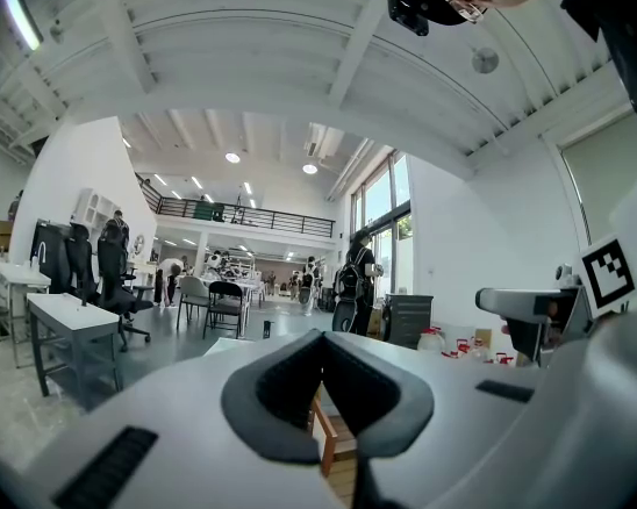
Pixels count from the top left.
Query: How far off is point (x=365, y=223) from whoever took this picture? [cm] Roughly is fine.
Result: 542 cm or so.
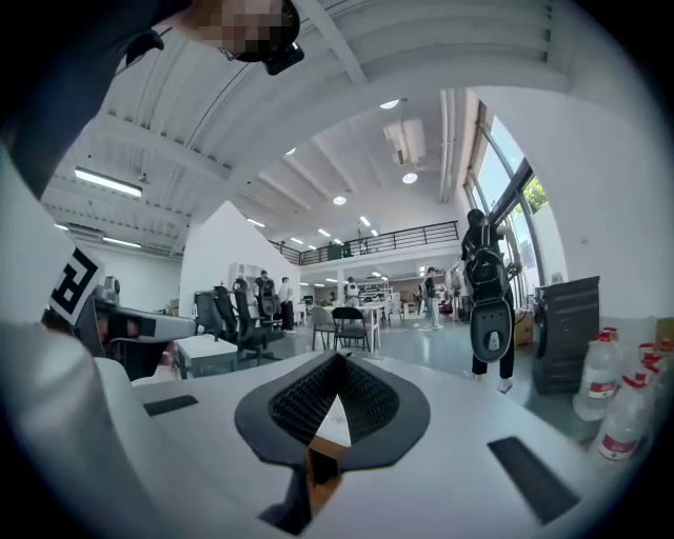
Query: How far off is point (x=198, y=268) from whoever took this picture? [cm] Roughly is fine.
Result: 248 cm or so.
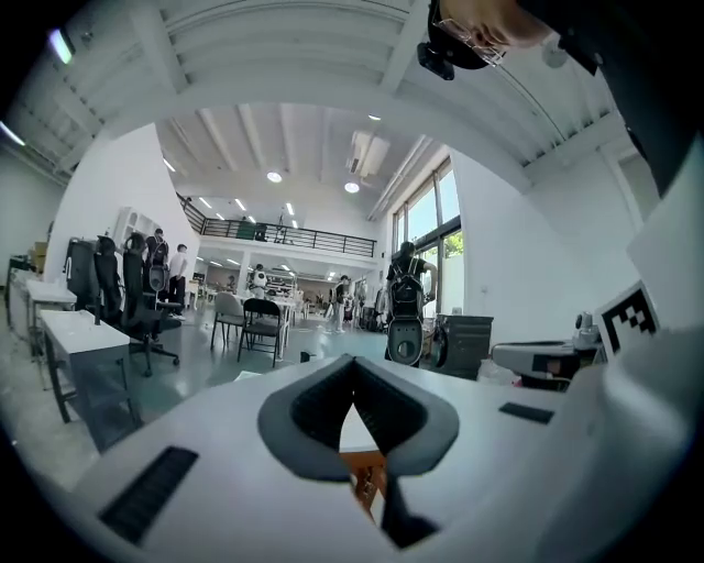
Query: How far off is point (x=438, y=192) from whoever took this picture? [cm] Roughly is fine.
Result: 360 cm or so.
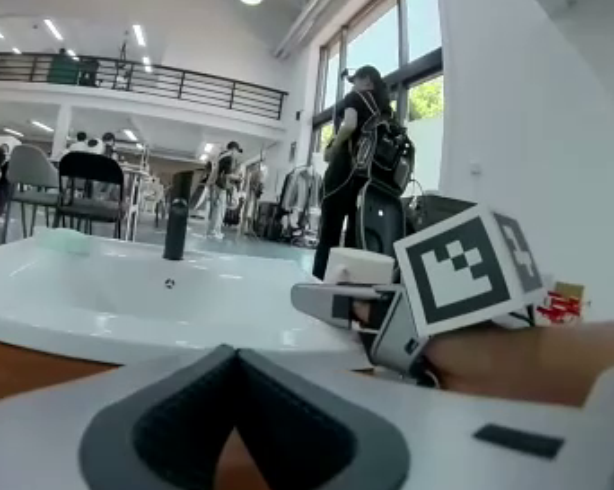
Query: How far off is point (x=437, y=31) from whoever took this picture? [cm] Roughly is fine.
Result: 279 cm or so.
